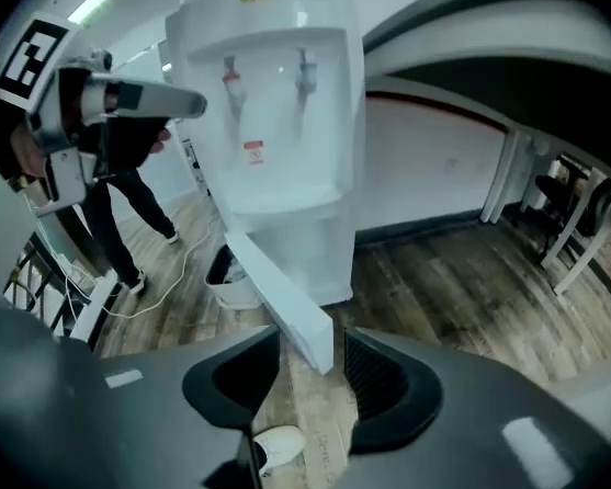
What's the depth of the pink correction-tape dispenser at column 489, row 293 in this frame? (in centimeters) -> Not in this picture
What's the depth to the spot at pixel column 358, row 120? (in centimeters) -> 22.7
